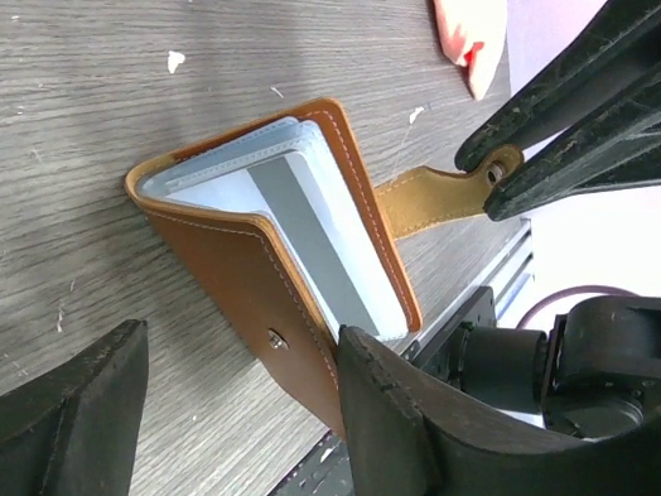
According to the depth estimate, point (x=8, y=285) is 14.2 centimeters from the camera.
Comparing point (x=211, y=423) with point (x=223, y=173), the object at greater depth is point (x=211, y=423).
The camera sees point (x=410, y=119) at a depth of 39.3 centimeters.
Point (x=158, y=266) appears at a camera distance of 19.1 centimeters.
